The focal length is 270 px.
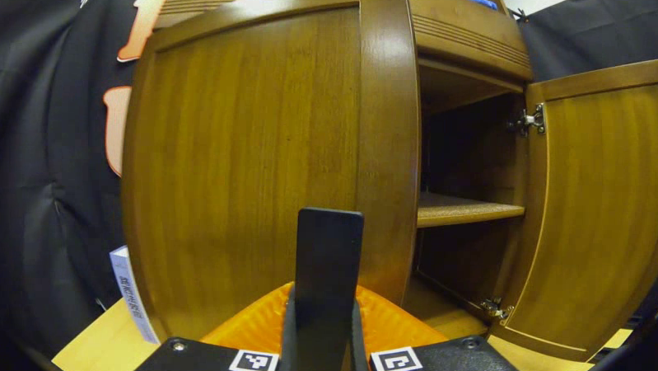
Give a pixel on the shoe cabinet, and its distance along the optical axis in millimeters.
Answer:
[456, 45], 273 millimeters

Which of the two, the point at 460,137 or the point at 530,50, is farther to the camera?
the point at 460,137

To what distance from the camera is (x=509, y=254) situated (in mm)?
379

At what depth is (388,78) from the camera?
150mm

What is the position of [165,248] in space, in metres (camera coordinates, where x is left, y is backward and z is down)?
(0.155, -0.213, 0.074)

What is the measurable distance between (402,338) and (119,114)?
2.763 ft

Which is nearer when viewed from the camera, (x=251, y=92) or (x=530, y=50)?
(x=251, y=92)

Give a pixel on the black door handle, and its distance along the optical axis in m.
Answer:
[329, 284], 0.126 m

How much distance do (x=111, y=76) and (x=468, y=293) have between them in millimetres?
1153

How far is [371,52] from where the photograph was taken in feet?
0.496

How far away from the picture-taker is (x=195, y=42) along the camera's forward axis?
0.194m

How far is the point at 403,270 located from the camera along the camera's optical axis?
0.152m

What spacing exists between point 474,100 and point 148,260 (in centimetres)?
58.3

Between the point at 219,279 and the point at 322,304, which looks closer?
the point at 322,304

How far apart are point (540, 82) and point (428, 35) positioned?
216mm

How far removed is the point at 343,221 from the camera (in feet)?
0.410

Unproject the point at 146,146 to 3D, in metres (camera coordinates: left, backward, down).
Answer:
(0.178, -0.210, -0.038)

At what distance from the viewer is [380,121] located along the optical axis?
0.155 metres

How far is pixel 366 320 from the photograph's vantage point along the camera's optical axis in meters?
0.103
